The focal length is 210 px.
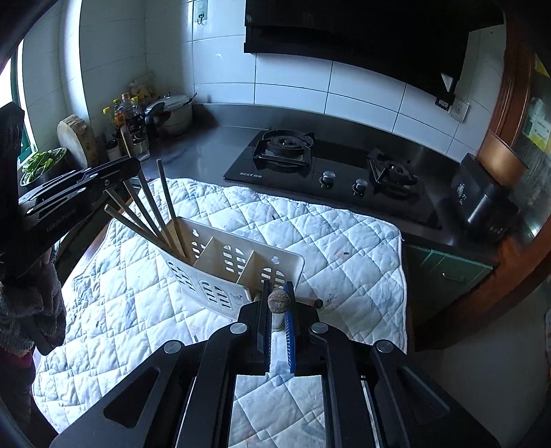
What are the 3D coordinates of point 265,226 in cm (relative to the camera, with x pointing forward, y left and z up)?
(47.6, 2.0, 1.8)

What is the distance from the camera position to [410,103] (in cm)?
65.5

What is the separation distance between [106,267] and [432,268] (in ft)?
3.178

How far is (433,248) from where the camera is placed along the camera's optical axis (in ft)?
1.761

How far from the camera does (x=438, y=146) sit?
73.7 centimetres

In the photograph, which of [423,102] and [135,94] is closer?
[423,102]

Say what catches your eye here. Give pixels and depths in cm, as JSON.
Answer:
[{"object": "white slotted utensil caddy", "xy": [227, 265], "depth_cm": 32.2}, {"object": "quilted mat", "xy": [327, 241], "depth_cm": 45.8}]

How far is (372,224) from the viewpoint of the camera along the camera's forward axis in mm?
500

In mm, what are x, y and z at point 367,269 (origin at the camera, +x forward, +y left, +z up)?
(413, -196, -72)

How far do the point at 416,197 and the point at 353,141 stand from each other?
0.393 meters

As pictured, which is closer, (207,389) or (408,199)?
(207,389)

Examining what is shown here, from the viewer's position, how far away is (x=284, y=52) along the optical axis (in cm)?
60.7

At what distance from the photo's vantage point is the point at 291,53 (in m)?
0.604

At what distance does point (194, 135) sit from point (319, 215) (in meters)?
0.728

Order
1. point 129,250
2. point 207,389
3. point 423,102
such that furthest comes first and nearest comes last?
point 423,102
point 129,250
point 207,389

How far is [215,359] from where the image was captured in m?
0.062

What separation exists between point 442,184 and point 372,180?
44.5 cm

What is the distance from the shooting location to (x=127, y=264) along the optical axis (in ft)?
1.261
